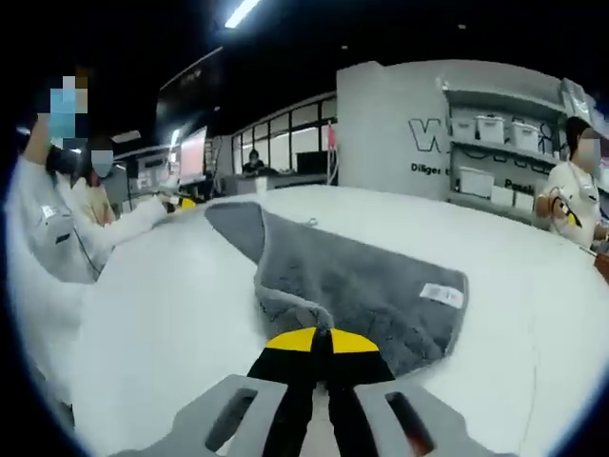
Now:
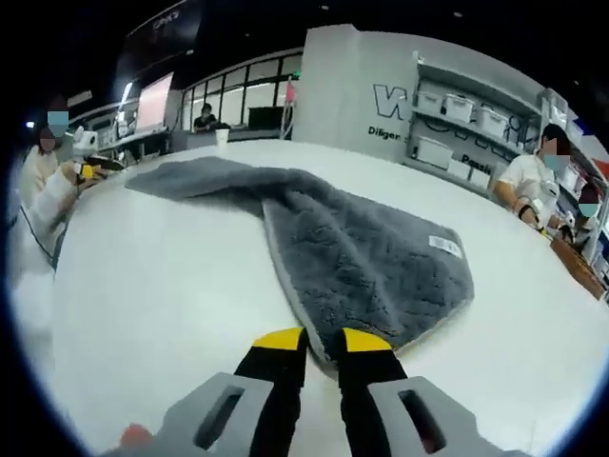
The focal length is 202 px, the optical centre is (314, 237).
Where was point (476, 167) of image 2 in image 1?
[519, 189]
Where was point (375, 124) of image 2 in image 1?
[416, 160]
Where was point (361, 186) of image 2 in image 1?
[376, 231]
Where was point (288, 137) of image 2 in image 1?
[335, 181]
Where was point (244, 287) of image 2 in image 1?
[217, 322]
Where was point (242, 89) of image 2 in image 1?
[287, 134]
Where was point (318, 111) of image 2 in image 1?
[360, 153]
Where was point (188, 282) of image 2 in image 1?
[183, 312]
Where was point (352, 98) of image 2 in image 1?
[391, 136]
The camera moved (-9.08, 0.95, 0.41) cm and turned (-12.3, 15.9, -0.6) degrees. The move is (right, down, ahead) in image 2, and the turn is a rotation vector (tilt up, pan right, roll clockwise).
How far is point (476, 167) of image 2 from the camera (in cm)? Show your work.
In image 1: (519, 189)
Lens distortion: too large to triangulate
Depth ≈ 178.2 cm
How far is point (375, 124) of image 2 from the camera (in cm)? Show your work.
In image 1: (416, 160)
Lens distortion: too large to triangulate
Depth ≈ 228.6 cm
